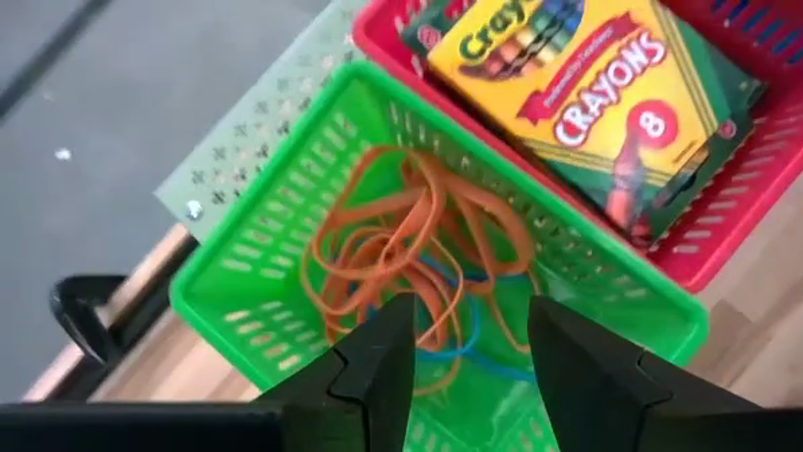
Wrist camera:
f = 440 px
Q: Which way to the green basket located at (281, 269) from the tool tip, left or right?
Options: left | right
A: left
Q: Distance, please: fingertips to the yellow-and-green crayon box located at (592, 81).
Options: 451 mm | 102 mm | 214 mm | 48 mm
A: 102 mm
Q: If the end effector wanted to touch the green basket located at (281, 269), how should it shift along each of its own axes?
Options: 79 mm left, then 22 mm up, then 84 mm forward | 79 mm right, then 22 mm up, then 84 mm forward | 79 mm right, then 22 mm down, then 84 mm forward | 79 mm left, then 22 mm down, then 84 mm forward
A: 79 mm left, then 22 mm down, then 84 mm forward
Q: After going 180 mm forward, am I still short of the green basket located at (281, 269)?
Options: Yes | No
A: No
